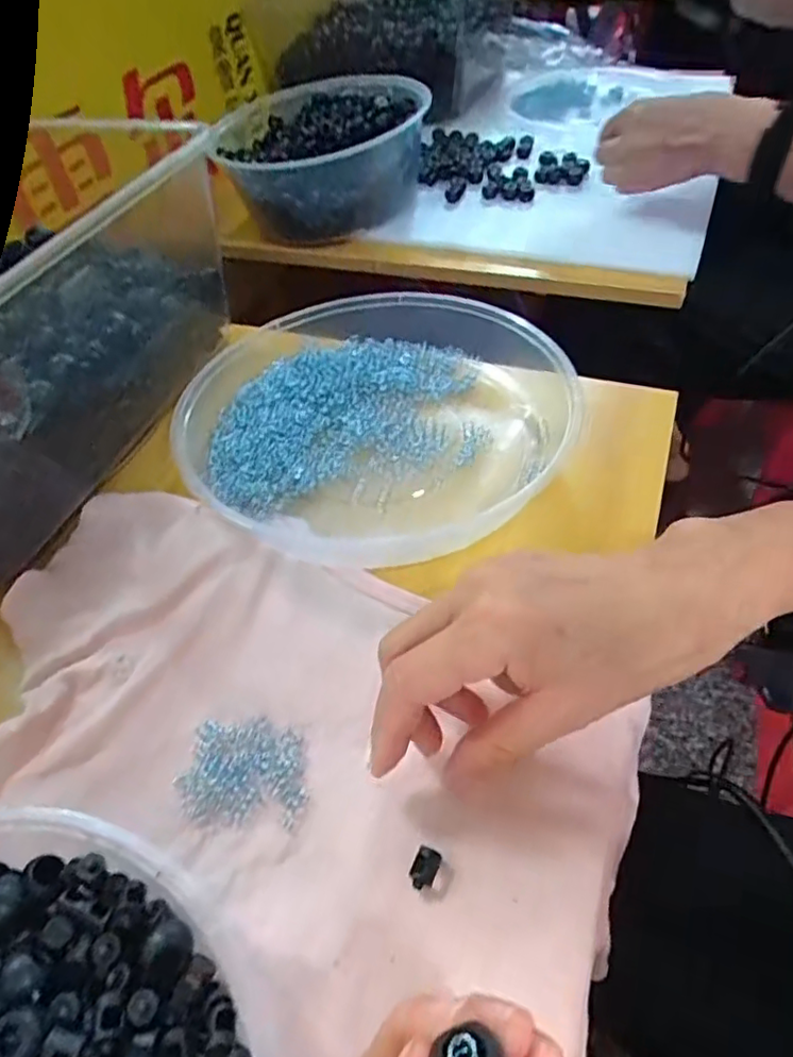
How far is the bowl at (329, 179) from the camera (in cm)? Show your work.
Edges: (212, 158), (419, 158)
True size ≈ 22.9 cm
Apparent size = 419 − 212 = 207 px
Focal length ≈ 630 px
Depth = focal length × true size ÷ apparent size = 630 × 22.9 ÷ 207 = 69.7 cm
